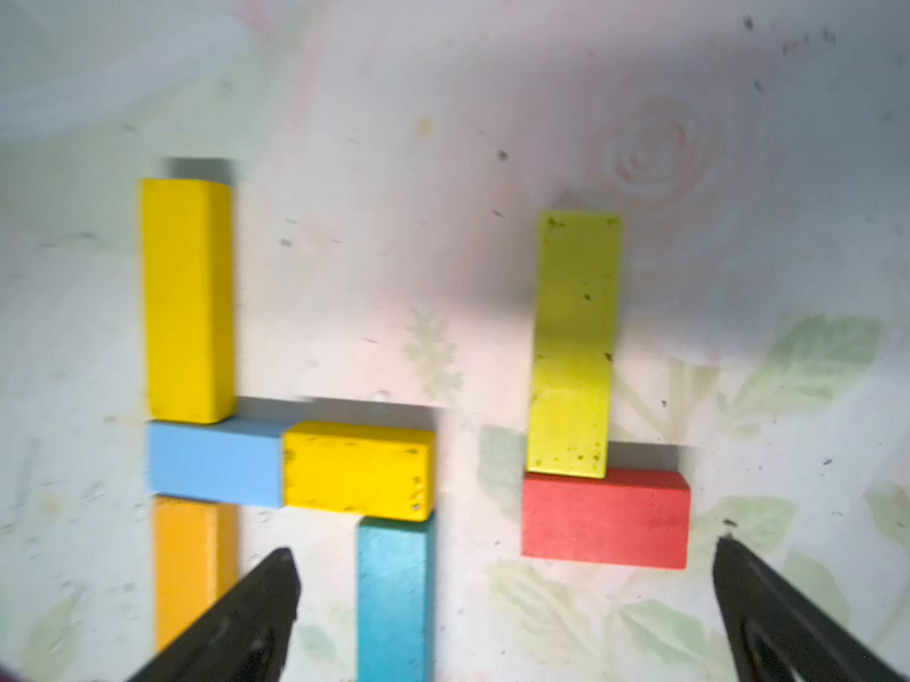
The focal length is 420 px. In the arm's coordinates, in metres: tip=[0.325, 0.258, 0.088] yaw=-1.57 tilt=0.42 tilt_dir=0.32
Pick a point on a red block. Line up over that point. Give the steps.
Red block: pixel (604, 517)
Spot straight below the gripper: (518, 437)
Error right in the image ~ 0.032 m
Error up in the image ~ -0.021 m
Image right, in the arm's axes = (cos(yaw), sin(yaw)) = (cos(-1.57), sin(-1.57)) = (0.001, -1.000)
Image up, in the arm's axes = (-sin(yaw), cos(yaw)) = (1.000, 0.001)
Move = error right * image right + error up * image up = 0.032 * (0.001, -1.000) + (-0.021) * (1.000, 0.001) = (-0.021, -0.032) m
Goal = tip + move = (0.325, 0.258) + (-0.021, -0.032) = (0.304, 0.226) m
Distance to move = sqrt((-0.021)**2 + (-0.032)**2) = 0.038 m
Lined up before moving (within 0.02 m)? 0.038 >= 0.02, so no
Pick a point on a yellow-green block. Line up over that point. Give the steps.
Yellow-green block: pixel (575, 347)
Spot straight below the gripper: (518, 437)
Error right in the image ~ 0.020 m
Error up in the image ~ 0.037 m
Image right, in the arm's axes = (cos(yaw), sin(yaw)) = (cos(-1.57), sin(-1.57)) = (0.001, -1.000)
Image up, in the arm's axes = (-sin(yaw), cos(yaw)) = (1.000, 0.001)
Move = error right * image right + error up * image up = 0.020 * (0.001, -1.000) + 0.037 * (1.000, 0.001) = (0.037, -0.020) m
Goal = tip + move = (0.325, 0.258) + (0.037, -0.020) = (0.362, 0.238) m
Distance to move = sqrt(0.037**2 + (-0.020)**2) = 0.042 m
Lined up before moving (within 0.02 m)? 0.042 >= 0.02, so no
